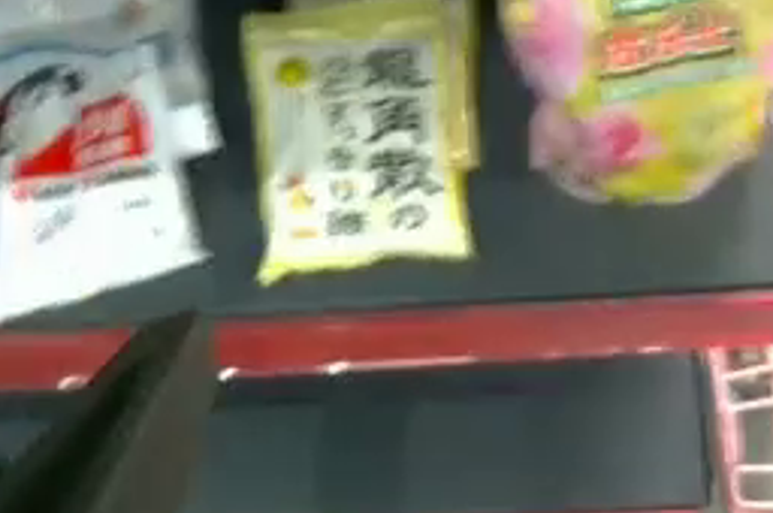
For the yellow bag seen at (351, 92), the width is 4.8 in.
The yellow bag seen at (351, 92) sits 25.4 in from the camera.
